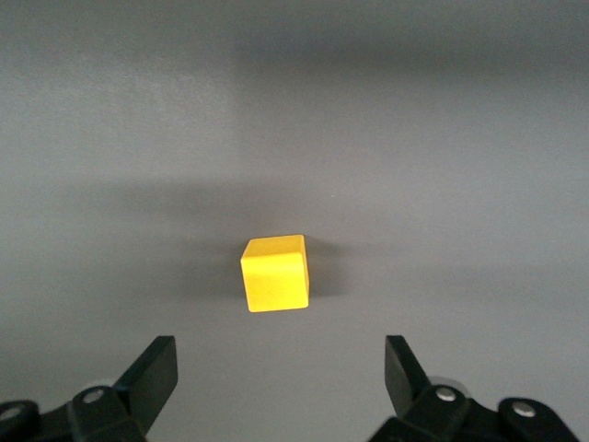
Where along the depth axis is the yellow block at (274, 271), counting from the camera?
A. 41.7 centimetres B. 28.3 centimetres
B
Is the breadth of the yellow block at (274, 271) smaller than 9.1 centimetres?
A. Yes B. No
A
